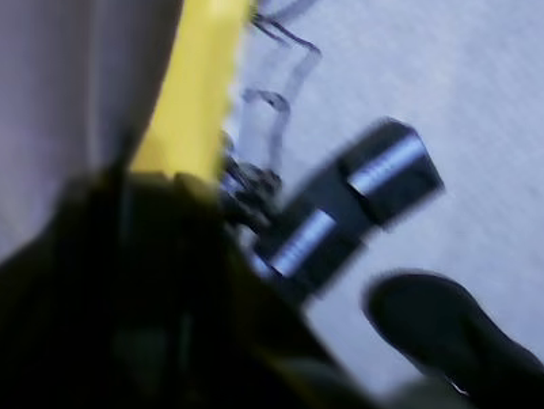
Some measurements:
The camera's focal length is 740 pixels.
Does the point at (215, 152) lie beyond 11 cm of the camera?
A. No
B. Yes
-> B
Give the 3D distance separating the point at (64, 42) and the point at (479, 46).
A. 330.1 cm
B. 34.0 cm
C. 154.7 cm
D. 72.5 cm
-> D
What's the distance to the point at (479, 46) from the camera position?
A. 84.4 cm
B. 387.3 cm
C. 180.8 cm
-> A
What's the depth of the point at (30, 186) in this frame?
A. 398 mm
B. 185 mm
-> B
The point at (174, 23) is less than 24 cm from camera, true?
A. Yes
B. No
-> A
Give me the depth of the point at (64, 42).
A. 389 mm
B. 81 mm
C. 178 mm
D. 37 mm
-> C
